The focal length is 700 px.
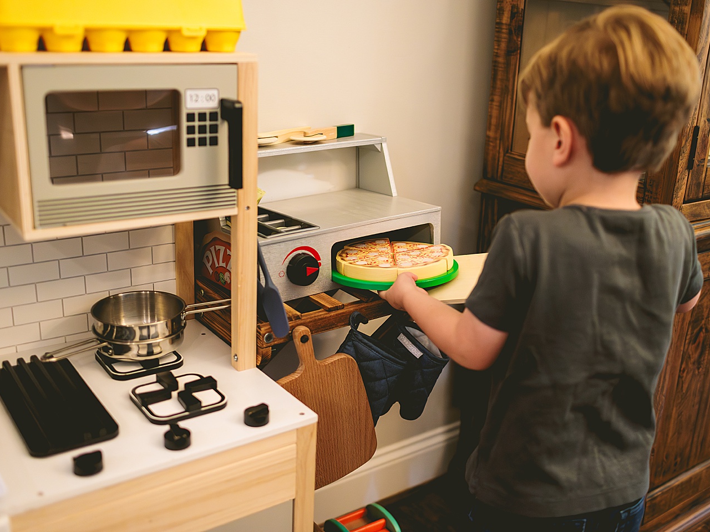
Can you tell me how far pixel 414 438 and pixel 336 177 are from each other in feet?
3.14

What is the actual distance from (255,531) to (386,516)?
725 mm

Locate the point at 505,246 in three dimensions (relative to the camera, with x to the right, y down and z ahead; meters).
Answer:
(0.21, -0.03, 1.01)

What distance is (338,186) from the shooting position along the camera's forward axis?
189cm

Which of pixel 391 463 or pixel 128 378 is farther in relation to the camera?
pixel 391 463

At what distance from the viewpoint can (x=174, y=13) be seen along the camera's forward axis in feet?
3.59

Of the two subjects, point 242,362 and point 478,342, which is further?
point 242,362

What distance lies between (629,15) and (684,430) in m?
1.58

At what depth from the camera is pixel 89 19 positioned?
1.03 metres

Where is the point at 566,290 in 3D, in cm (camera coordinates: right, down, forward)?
(30, 4, 100)

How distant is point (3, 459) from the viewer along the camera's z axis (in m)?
1.07

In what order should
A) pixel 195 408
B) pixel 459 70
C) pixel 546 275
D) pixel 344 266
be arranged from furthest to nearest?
pixel 459 70
pixel 344 266
pixel 195 408
pixel 546 275

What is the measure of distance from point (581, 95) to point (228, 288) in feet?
2.74

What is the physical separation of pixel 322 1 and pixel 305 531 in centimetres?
120

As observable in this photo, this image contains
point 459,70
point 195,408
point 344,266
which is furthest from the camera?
point 459,70

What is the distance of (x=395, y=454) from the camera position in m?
2.28

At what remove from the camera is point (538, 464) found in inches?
43.2

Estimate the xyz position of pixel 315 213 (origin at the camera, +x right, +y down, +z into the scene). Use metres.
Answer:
(-0.09, -0.12, 1.64)

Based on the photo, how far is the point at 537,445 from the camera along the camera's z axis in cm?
109

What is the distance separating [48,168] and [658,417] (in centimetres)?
172

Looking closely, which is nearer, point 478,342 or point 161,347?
point 478,342

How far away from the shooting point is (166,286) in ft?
5.14

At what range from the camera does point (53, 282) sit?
1423mm
